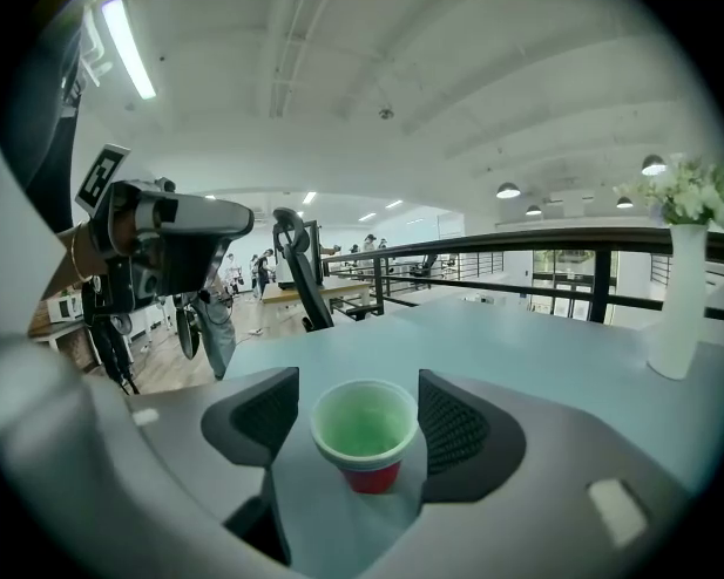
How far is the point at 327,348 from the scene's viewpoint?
398 mm

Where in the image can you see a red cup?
(364, 437)

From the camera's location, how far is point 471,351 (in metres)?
0.324

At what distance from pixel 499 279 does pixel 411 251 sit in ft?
19.350

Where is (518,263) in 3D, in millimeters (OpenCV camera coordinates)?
(5535, -916, 5075)

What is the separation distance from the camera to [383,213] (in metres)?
5.335

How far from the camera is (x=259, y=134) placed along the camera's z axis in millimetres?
1960

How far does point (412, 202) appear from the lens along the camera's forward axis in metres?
3.623

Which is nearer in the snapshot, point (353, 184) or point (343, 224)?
point (353, 184)

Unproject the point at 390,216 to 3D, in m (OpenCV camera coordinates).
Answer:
(0.910, -2.359, 5.413)

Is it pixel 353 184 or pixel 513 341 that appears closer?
pixel 513 341

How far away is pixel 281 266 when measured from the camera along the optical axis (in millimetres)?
1265

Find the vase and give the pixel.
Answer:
(678, 298)

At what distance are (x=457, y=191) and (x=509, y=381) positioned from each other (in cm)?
537.5

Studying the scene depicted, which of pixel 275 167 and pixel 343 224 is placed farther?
pixel 343 224

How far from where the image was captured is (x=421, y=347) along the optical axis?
14.56 inches

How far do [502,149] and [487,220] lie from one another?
105.21 inches

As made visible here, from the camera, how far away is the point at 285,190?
245.3 cm

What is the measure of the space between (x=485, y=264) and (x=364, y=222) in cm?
422.6
